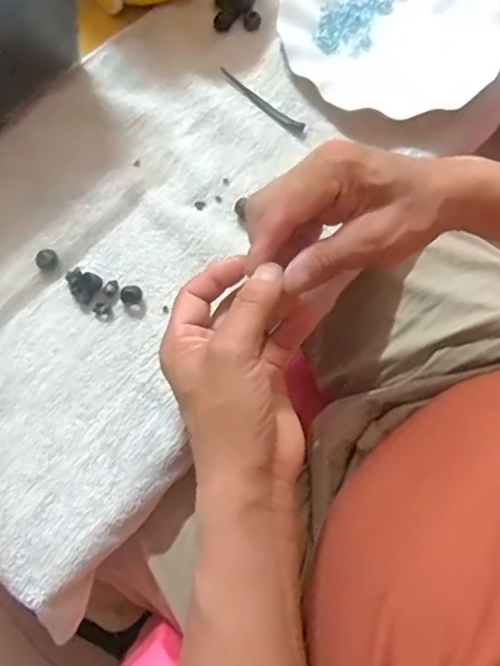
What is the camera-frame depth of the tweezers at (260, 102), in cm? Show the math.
Edge pixels: (222, 74), (304, 131)
True size across the view: about 8.3 cm
Size in the image = sqrt((304 - 222)^2 + (131 - 74)^2) = 100 px
Focal length: about 580 px
Depth = focal length * true size / size in the image = 580 * 8.3 / 100 = 48.1 cm
